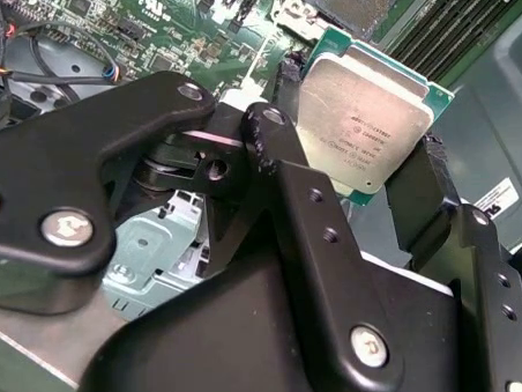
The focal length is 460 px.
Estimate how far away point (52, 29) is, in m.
0.287
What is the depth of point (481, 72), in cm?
28.6
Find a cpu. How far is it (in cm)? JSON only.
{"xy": [364, 120], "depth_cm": 14.7}
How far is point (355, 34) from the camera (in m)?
0.283
